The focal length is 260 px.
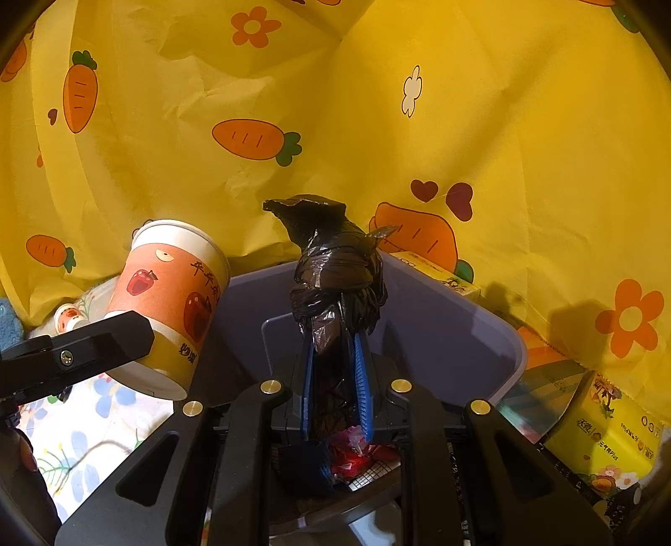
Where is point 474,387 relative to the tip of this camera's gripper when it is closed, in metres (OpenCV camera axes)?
(0.126, 0.064, 0.063)

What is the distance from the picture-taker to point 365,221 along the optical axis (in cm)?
45.2

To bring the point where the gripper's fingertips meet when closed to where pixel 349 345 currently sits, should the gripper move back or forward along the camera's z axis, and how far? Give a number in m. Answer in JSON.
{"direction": "back", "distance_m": 0.024}

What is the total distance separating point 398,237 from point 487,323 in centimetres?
23.5

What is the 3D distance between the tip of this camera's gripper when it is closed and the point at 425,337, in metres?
0.156

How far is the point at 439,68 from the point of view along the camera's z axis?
0.202m

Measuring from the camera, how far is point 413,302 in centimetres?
25.7

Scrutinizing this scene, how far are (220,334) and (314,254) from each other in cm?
20.6

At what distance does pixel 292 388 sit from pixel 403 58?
37.3 cm

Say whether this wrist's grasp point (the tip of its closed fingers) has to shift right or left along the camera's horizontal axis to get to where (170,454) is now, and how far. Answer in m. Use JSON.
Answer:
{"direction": "left", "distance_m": 0.045}

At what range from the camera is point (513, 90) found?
15.2cm

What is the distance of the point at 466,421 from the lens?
0.062 meters

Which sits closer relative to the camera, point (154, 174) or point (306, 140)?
point (154, 174)

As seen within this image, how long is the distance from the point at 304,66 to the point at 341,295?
449 millimetres

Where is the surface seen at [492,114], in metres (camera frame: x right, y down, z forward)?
(0.159, -0.161, 0.187)

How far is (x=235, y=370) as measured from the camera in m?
0.281

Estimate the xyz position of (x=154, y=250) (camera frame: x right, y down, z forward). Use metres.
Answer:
(-0.093, -0.013, 0.111)

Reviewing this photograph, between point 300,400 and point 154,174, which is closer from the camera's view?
point 300,400

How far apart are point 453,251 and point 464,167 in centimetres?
12.4

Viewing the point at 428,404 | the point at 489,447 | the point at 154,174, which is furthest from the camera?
the point at 154,174

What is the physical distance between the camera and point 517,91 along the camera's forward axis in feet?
0.490

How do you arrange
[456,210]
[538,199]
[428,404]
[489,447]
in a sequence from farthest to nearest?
[456,210] → [538,199] → [428,404] → [489,447]

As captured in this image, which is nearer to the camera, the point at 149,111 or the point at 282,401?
the point at 282,401

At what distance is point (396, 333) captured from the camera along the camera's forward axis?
11.60 inches

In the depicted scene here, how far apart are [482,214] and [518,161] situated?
0.278ft

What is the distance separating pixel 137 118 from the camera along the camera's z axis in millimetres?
297

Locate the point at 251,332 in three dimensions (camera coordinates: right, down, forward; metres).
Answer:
(-0.094, 0.066, 0.283)
